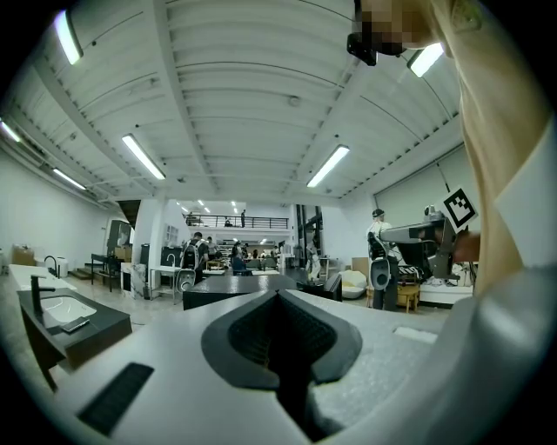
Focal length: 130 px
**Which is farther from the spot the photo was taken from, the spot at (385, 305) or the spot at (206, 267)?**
the spot at (206, 267)

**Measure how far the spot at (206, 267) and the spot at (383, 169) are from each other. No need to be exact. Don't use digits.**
four hundred ninety-five centimetres

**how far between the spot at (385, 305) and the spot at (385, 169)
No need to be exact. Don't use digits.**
two hundred seventy-seven centimetres

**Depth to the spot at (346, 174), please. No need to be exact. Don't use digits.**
two hundred seventy-one centimetres

